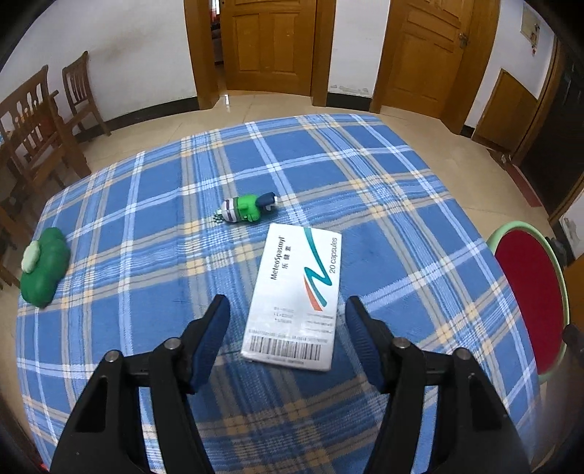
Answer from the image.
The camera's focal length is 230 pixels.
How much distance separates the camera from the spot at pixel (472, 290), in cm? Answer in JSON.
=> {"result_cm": 14.1}
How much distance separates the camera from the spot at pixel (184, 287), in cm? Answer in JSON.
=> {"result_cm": 14.5}
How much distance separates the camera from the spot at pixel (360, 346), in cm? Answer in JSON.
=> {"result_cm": 8.8}
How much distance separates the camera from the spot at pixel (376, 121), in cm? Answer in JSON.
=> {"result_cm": 28.2}
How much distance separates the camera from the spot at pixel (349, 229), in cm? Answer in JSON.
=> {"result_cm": 17.2}
